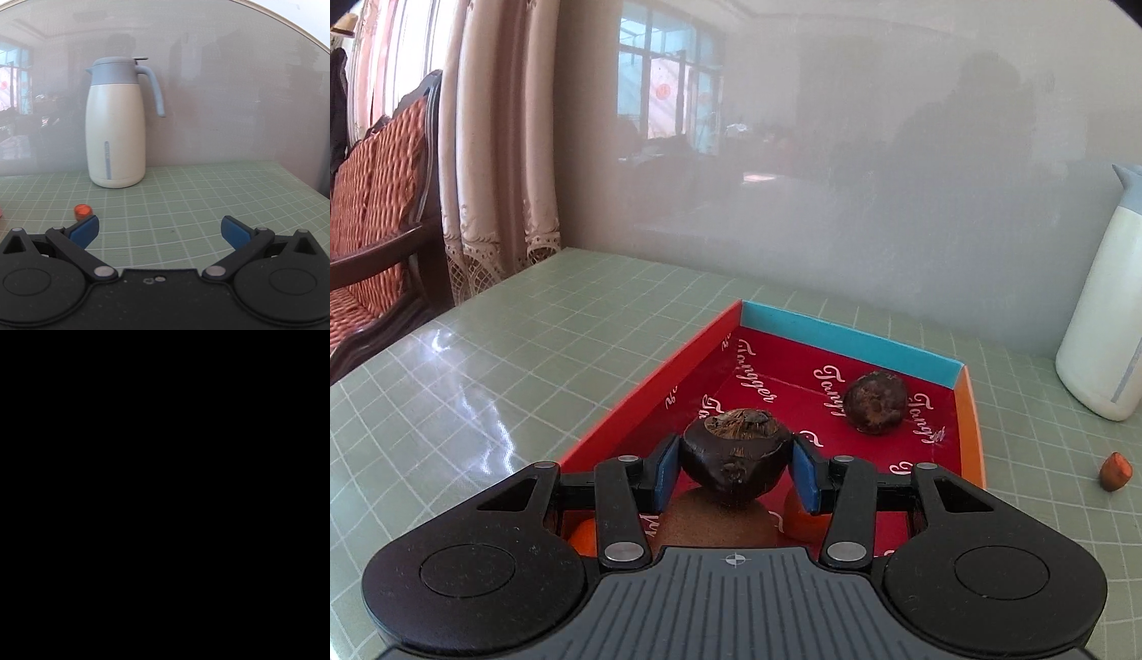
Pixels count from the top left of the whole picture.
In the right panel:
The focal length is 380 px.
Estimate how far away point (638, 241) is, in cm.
53.1
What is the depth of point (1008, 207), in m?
0.319
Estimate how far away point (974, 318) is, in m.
0.392
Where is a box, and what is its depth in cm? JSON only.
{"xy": [853, 345], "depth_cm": 24.5}
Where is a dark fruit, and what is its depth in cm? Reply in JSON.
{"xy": [736, 452], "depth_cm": 12.3}
